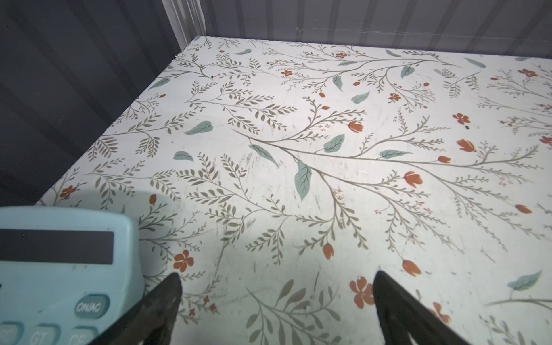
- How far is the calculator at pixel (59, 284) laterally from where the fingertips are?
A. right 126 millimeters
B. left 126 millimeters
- B
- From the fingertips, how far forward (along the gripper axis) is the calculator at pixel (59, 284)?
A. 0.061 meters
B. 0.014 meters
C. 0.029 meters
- B
